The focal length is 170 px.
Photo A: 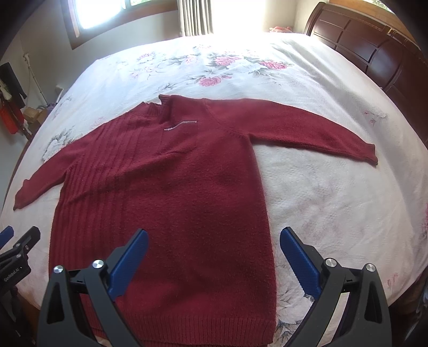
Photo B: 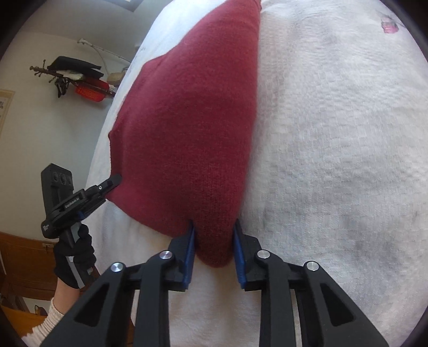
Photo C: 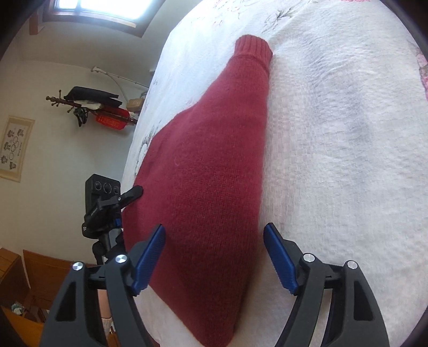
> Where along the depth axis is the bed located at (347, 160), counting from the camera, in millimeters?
83 mm
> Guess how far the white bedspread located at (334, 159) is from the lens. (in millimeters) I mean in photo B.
78 mm
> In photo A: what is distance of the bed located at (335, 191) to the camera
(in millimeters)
255 mm
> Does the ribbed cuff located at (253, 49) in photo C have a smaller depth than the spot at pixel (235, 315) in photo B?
no
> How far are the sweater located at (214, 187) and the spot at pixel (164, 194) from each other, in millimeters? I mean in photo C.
53 mm
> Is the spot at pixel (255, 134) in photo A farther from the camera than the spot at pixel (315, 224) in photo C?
yes
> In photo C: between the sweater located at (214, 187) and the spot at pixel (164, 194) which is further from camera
the spot at pixel (164, 194)
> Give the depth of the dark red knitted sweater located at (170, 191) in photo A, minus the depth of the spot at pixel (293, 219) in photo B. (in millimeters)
190 mm
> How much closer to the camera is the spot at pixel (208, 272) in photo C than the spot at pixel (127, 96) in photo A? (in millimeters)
398 mm
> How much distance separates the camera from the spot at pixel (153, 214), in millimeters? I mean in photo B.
155 mm
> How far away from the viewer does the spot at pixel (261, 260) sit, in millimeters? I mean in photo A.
205 mm
